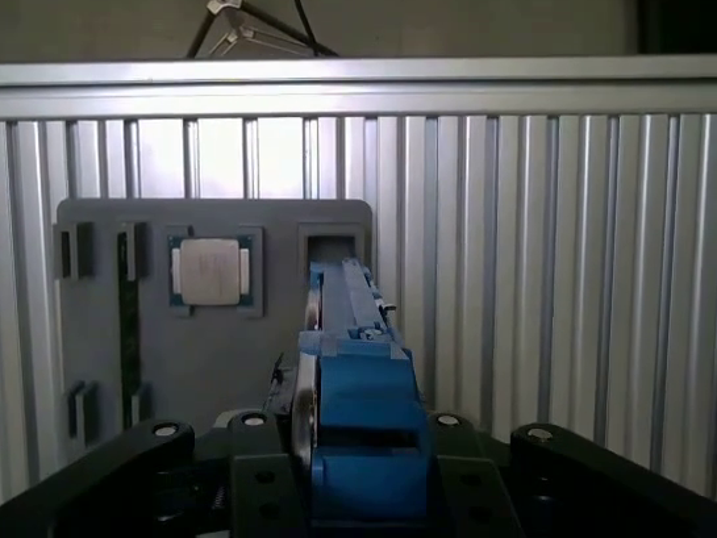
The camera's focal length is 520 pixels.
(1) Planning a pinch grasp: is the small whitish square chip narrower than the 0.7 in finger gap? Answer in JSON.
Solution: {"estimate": false}
